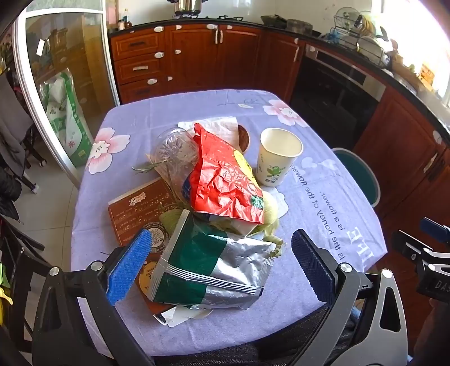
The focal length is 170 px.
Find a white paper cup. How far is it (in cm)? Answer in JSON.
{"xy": [280, 147], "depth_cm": 27.6}
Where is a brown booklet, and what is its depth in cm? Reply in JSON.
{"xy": [138, 209], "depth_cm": 22.5}
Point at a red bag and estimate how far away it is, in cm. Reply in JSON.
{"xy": [224, 186], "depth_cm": 16.5}
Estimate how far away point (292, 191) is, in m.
0.291
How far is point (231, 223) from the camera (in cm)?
18.0
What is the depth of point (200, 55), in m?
1.092
